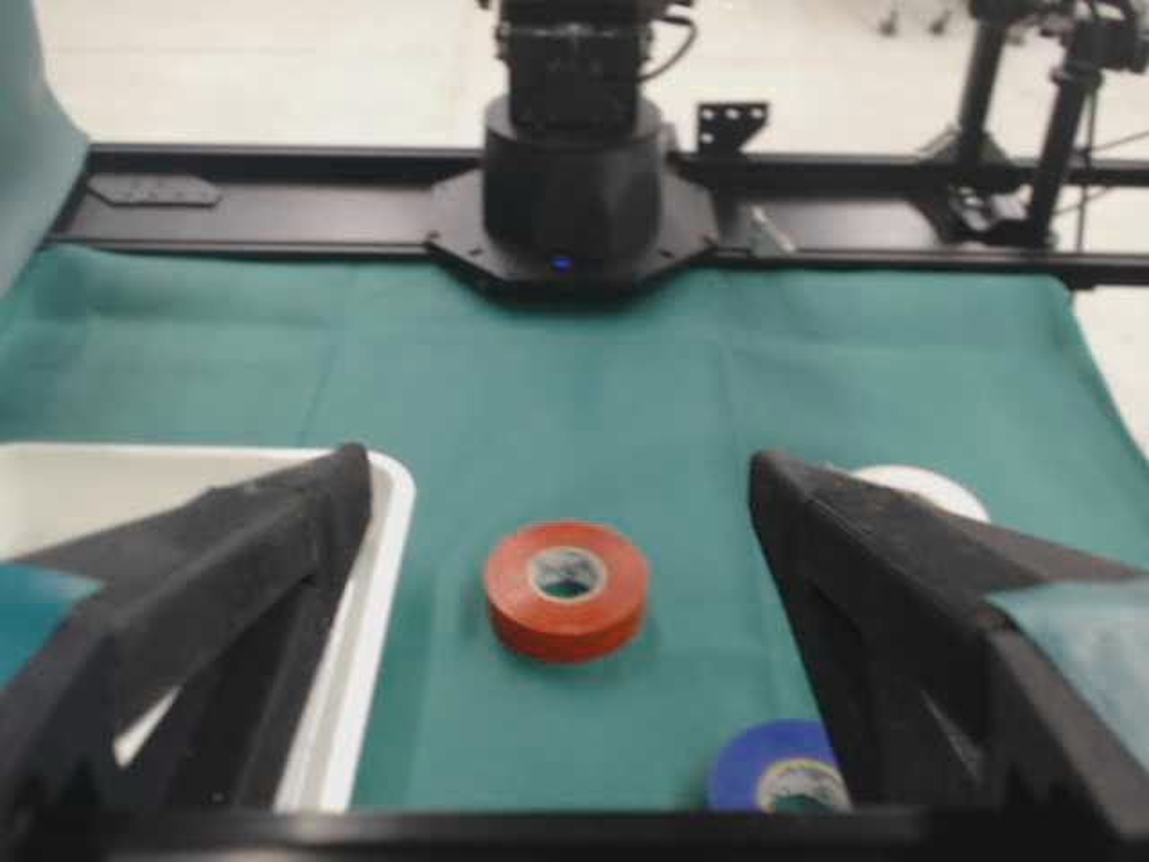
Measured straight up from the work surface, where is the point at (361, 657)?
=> 1.5 inches
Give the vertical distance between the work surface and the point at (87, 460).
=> 1.8 inches
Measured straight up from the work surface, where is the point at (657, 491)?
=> 0.0 inches
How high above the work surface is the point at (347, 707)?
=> 1.5 inches
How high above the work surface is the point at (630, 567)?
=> 0.8 inches
